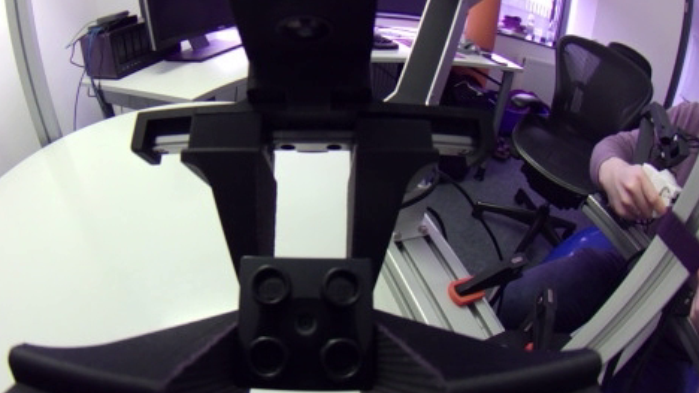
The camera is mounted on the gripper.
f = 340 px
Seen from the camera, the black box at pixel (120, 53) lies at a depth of one hundred centimetres.
